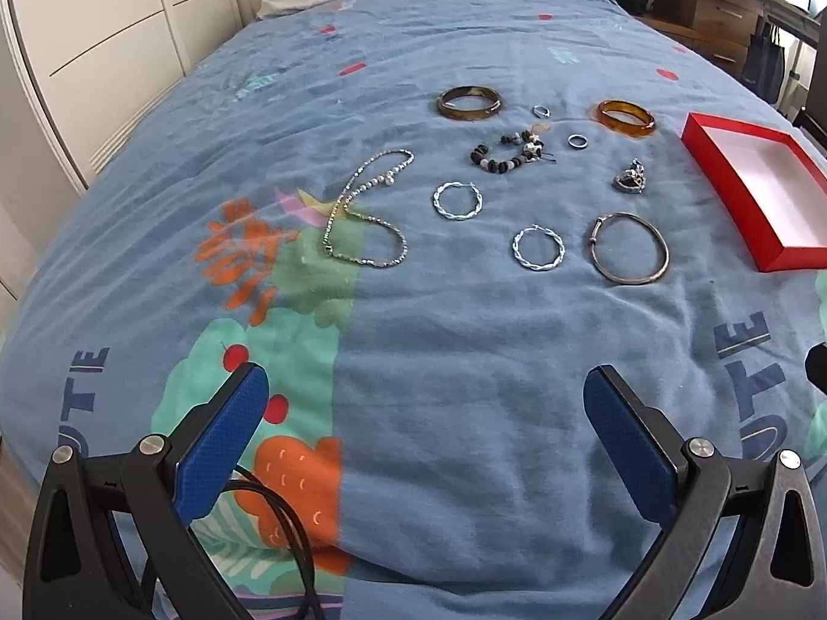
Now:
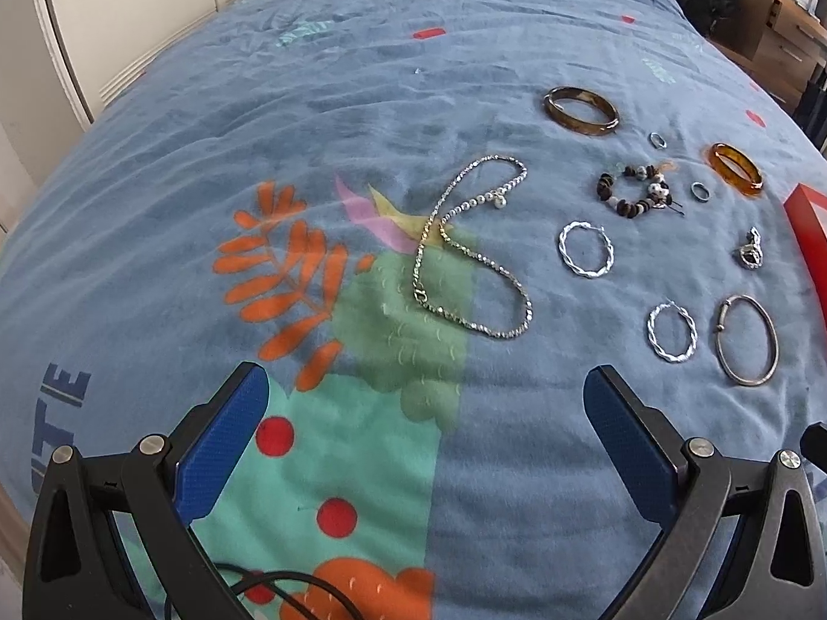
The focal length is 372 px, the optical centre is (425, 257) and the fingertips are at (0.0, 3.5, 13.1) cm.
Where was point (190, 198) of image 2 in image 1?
[176, 221]
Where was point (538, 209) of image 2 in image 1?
[419, 181]
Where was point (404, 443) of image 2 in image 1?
[316, 343]
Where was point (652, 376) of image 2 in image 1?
[514, 280]
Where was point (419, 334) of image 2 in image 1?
[325, 271]
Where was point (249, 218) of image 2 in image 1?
[218, 225]
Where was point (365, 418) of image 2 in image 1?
[293, 334]
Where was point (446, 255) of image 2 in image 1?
[347, 221]
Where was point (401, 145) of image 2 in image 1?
[320, 158]
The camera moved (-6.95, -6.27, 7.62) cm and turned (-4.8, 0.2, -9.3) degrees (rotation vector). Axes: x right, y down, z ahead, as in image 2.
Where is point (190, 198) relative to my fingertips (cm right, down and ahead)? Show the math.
Match in image 1: (176, 221)
Lens distortion: too large to triangulate
Depth by eye ≈ 24.6 cm
Right of the camera ≈ -18.4 cm
Down from the camera ≈ -4.7 cm
Offset = (right, down, depth) − fingertips = (-18.4, -4.7, 24.6) − (0.0, 3.5, 13.1) = (-18.4, -8.2, 11.5) cm
Would closing now pinch that exact spot? no
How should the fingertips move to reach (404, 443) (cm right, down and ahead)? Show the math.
Match in image 1: (316, 343)
Lens distortion: too large to triangulate
Depth by eye ≈ 15.9 cm
Right of the camera ≈ -1.0 cm
Down from the camera ≈ 8.7 cm
Offset = (right, down, depth) − fingertips = (-1.0, 8.7, 15.9) − (0.0, 3.5, 13.1) = (-1.0, 5.2, 2.8) cm
Would closing now pinch that exact spot? no
